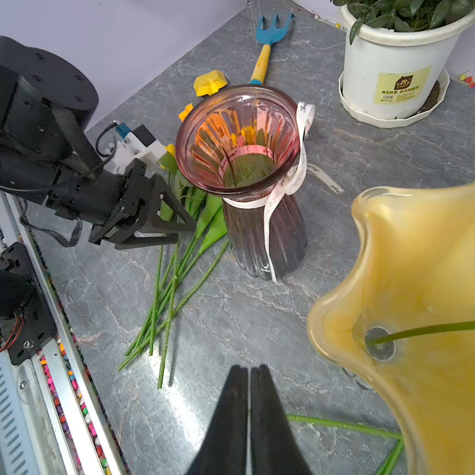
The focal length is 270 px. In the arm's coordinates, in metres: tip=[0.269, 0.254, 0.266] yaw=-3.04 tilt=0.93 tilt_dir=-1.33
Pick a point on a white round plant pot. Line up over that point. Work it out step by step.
White round plant pot: at (392, 63)
Going straight down, the gripper lands at: (247, 382)
Gap right in the picture ≈ 0.162 m
Gap up in the picture ≈ 0.336 m
Picture right, in the arm's axes = (cos(yaw), sin(yaw)) = (cos(-3.04), sin(-3.04)) = (-0.995, -0.101)
Picture up, in the arm's axes = (-sin(yaw), cos(yaw)) = (0.101, -0.995)
Move = gap right · picture right + gap up · picture up = 0.162 · (-0.995, -0.101) + 0.336 · (0.101, -0.995) = (-0.127, -0.351) m
Target = tip + move = (0.269, 0.254) + (-0.127, -0.351) = (0.142, -0.097) m
Distance to move = √((-0.127)² + (-0.351)²) = 0.373 m
Already lined up (within 0.02 m)? 0.373 ≥ 0.02, so no
